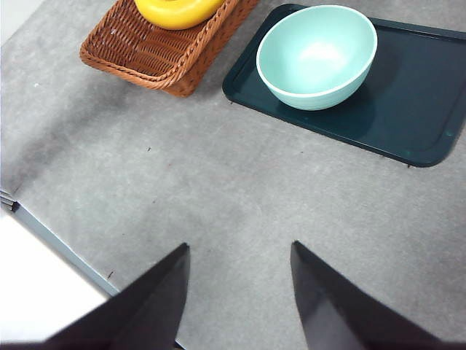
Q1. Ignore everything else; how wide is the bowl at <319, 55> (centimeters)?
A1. 11.9

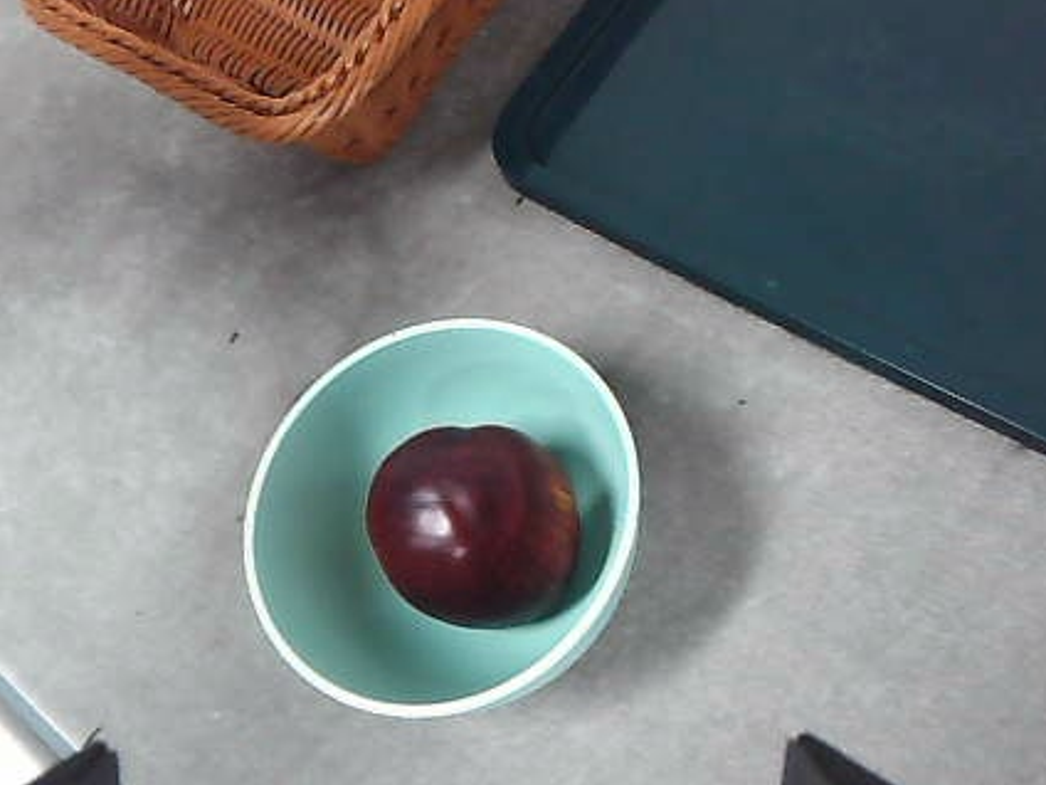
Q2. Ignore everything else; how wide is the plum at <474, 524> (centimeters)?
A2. 6.3

